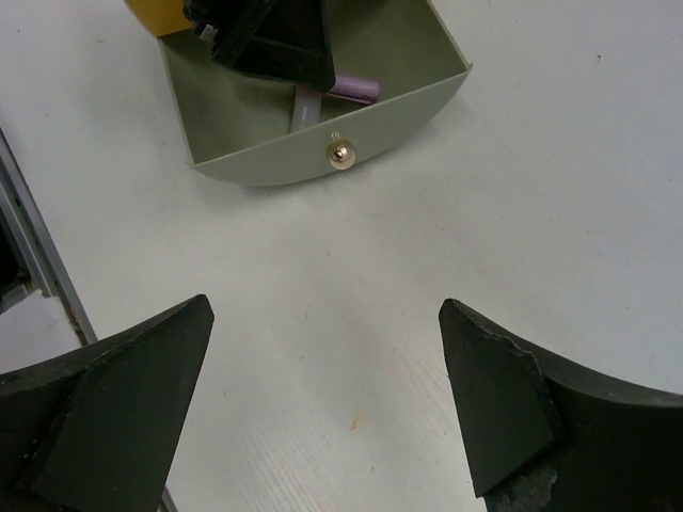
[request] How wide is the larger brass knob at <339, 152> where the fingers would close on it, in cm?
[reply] Approximately 2.2 cm.
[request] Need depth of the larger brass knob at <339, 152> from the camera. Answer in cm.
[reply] 32.2 cm.
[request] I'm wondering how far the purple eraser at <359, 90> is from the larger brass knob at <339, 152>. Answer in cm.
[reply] About 7.4 cm, straight-line.
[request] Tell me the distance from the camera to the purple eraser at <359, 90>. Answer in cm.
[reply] Approximately 35.7 cm.
